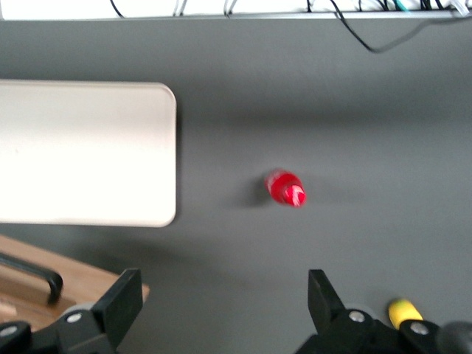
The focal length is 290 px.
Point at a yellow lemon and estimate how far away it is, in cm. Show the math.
Position in the image: (401, 313)
Edge pixels: (389, 317), (414, 307)
Apparent size = sqrt((414 - 389)^2 + (317 - 307)^2) = 27 px
True size: about 5.2 cm
Depth = focal length * true size / apparent size = 290 * 5.2 / 27 = 55.9 cm
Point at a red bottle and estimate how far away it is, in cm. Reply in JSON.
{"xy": [287, 189], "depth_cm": 37.6}
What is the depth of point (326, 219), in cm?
56.7
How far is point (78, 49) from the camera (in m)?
0.537
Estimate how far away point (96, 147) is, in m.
0.553
